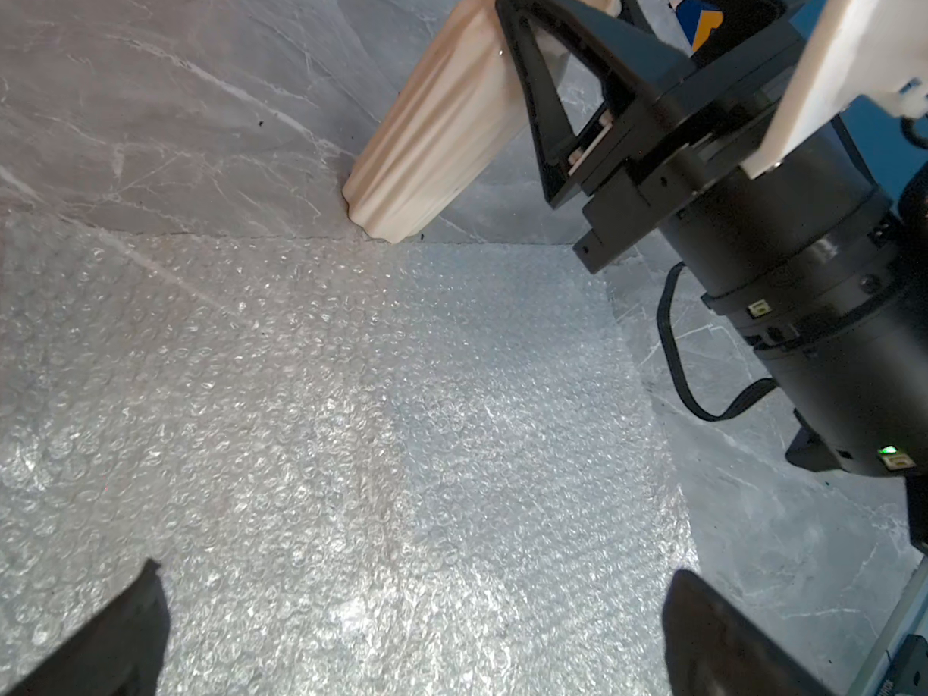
How far across, left or right, is the vase seen at (438, 123) from the jaws, in cm? right: 0.7
